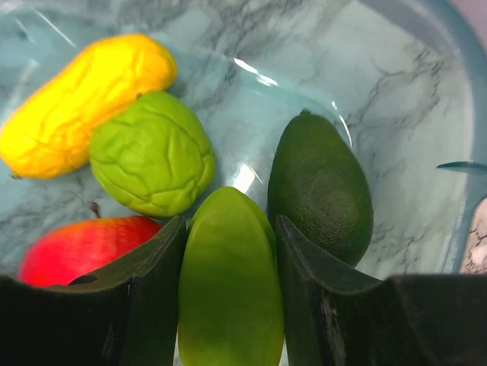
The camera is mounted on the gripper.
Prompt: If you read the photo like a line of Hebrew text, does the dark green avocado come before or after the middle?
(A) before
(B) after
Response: (A) before

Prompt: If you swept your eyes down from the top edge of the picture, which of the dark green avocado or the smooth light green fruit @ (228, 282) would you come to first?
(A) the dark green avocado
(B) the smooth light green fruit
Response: (A) the dark green avocado

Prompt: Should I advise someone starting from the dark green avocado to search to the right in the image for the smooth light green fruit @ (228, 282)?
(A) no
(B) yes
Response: (A) no

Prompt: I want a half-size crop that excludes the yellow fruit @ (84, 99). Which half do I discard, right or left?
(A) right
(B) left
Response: (B) left

